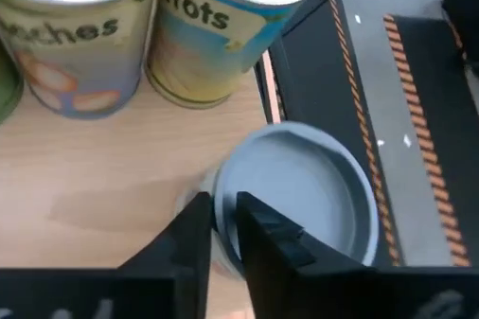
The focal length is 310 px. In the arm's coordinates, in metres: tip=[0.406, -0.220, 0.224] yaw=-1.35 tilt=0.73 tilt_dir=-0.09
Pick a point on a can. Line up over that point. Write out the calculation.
Can: at (72, 22)
Going straight down, the gripper lands at: (226, 203)
Gap right in the picture ≈ -0.056 m
Gap up in the picture ≈ 0.055 m
Picture right, in the arm's axes = (cos(yaw), sin(yaw)) = (cos(-1.35), sin(-1.35)) = (0.219, -0.976)
Picture up, in the arm's axes = (-sin(yaw), cos(yaw)) = (0.976, 0.219)
Move = gap right · picture right + gap up · picture up = -0.056 · (0.219, -0.976) + 0.055 · (0.976, 0.219) = (0.041, 0.067) m
Target = tip + move = (0.406, -0.220) + (0.041, 0.067) = (0.447, -0.153) m
Length of the move = √(0.041² + 0.067²) = 0.079 m
Lined up to begin with (within 0.02 m)? 0.079 ≥ 0.02, so no
